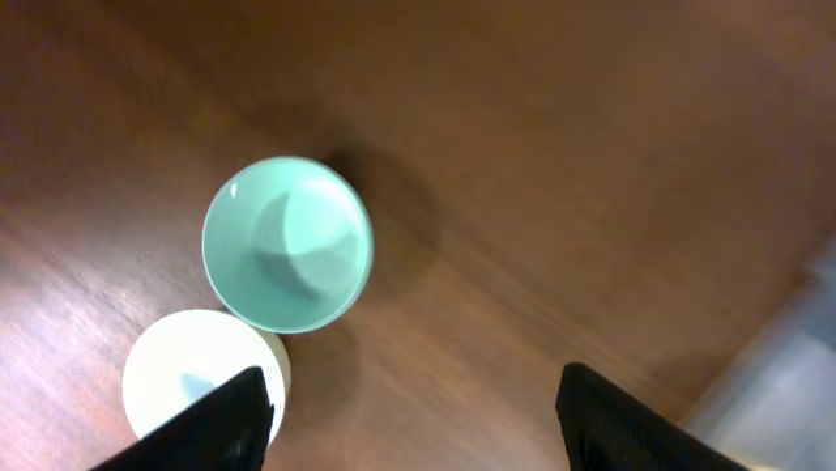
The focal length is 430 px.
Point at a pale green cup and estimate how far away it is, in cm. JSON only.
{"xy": [289, 244], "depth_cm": 34.2}
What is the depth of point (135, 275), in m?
0.353
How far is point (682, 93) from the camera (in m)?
0.320
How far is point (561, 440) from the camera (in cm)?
33.5
